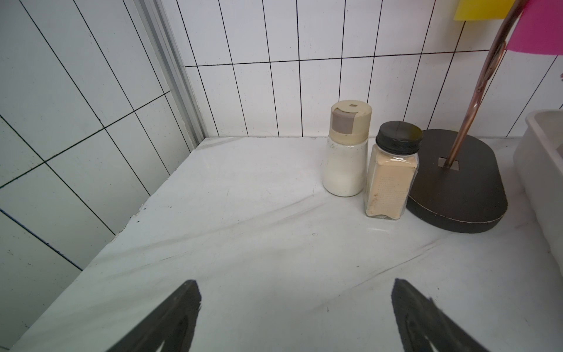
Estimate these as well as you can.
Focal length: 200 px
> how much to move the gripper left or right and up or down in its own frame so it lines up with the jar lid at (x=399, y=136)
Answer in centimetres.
right: 10.5 centimetres, up: 3.5 centimetres
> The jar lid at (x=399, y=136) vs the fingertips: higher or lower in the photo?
higher
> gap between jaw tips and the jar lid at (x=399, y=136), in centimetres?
16.5 centimetres
